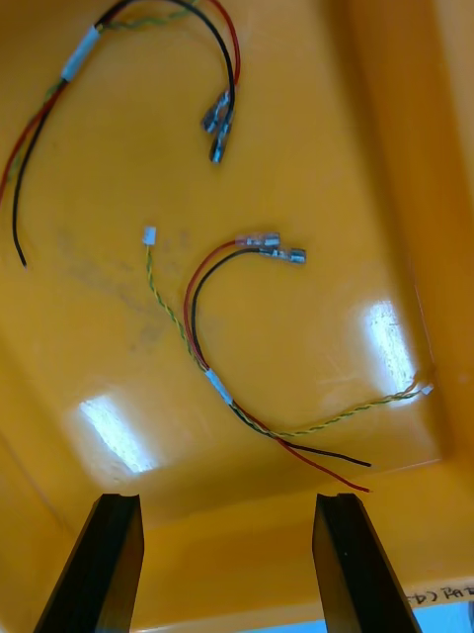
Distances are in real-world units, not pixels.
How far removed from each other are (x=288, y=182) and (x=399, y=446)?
0.532 feet

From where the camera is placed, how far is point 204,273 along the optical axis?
199 mm

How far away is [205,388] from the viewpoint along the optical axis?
0.22 meters

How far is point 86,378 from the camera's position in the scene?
0.23 meters

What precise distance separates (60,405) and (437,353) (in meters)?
0.22

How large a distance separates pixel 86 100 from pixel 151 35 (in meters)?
0.04

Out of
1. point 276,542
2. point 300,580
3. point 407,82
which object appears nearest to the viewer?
point 407,82

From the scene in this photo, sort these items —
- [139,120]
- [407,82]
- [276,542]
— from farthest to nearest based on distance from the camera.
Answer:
[276,542] → [139,120] → [407,82]

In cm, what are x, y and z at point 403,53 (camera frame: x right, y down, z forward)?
(5.8, -8.7, 12.8)

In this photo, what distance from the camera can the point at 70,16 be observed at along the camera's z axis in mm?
163

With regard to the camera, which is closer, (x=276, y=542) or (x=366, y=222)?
(x=366, y=222)

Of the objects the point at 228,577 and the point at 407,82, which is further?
the point at 228,577

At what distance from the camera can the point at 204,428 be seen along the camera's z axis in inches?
9.26

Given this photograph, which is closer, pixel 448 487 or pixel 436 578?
pixel 436 578

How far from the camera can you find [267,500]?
0.25 m

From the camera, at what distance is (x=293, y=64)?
0.530ft

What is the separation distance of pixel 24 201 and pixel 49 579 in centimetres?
24.0

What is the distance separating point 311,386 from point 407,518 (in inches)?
3.42

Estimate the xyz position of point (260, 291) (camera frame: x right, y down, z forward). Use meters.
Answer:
(0.016, -0.013, 0.200)

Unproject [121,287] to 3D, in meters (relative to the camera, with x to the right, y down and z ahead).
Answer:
(-0.056, -0.015, 0.206)

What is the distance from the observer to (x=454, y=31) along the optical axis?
10.2 cm

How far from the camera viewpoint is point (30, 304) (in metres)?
0.22

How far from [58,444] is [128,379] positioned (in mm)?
74
